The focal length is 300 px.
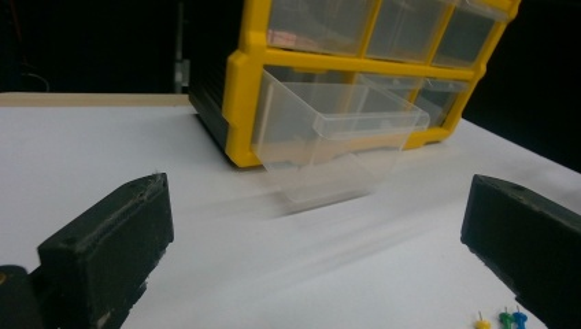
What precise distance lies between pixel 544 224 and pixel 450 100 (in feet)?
1.484

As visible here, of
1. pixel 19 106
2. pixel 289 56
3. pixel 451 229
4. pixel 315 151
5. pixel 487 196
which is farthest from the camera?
pixel 19 106

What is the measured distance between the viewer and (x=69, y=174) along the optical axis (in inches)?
9.81

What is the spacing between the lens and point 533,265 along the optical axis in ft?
0.225

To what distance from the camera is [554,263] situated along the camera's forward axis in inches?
2.54

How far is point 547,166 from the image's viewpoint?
1.705ft

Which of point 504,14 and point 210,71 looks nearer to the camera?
point 210,71

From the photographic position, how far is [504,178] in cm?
43.6

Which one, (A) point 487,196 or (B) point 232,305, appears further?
(B) point 232,305

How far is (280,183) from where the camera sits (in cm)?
25.1

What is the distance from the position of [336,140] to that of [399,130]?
0.218ft

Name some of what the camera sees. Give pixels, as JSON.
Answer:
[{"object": "clear drawer", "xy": [329, 137]}]

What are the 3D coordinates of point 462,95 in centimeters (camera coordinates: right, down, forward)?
(26.7, -10.8, 45.9)

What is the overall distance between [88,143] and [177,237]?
0.157 metres

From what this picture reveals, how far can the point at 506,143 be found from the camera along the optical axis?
0.581 m

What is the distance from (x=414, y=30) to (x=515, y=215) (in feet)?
1.064

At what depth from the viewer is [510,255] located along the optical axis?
2.91 inches

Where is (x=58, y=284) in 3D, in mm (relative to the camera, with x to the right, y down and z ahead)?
(-42, 22, 53)
